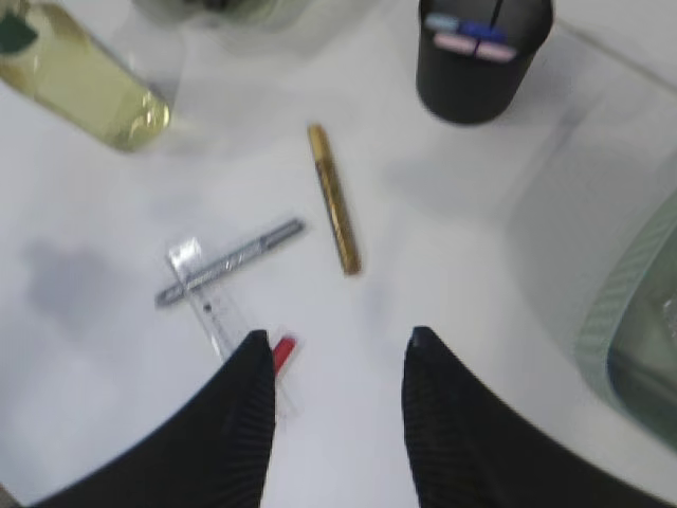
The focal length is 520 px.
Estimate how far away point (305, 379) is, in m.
0.387
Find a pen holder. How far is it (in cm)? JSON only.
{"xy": [480, 74], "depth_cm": 32.6}
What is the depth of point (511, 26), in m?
0.346
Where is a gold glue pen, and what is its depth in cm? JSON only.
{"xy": [333, 199], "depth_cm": 40.2}
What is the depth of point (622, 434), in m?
0.357
